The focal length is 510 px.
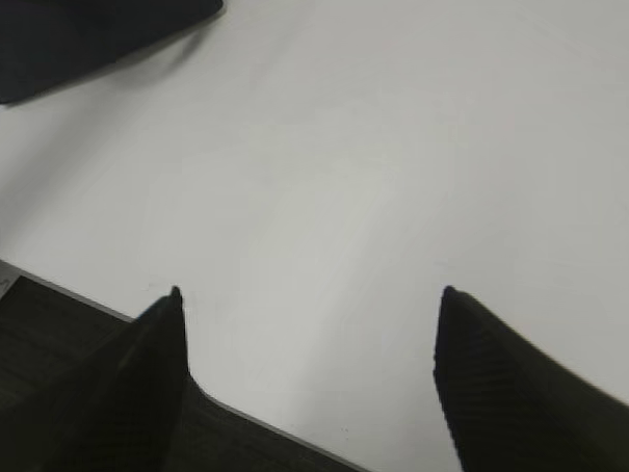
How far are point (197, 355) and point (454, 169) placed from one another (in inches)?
10.21

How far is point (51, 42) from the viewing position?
422mm

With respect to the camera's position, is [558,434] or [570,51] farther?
[570,51]

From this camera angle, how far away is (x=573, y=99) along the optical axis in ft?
1.604

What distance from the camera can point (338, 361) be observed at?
0.343m

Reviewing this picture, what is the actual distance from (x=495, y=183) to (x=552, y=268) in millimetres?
86

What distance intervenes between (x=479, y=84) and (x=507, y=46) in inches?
2.84

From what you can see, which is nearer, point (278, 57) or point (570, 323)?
point (570, 323)

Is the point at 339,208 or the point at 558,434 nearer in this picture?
the point at 558,434

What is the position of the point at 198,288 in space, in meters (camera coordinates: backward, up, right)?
(-0.367, -0.037, -0.083)

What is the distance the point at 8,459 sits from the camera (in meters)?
0.064

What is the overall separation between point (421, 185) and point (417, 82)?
5.00 inches

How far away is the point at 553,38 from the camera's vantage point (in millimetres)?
539

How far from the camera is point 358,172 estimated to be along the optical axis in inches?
17.01

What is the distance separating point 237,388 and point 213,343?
0.035 m

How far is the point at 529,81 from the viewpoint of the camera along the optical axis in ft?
1.640

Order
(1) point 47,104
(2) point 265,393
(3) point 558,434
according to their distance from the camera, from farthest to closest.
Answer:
(1) point 47,104
(2) point 265,393
(3) point 558,434

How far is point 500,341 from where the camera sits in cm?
9.5

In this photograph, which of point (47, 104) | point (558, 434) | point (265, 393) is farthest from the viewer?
point (47, 104)

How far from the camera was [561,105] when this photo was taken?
483 mm

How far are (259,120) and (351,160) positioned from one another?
0.094 m

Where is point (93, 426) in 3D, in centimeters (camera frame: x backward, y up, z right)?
(-7.3, -2.7, -3.1)

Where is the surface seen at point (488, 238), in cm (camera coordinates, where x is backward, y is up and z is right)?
(-40.0, -0.2, 13.6)
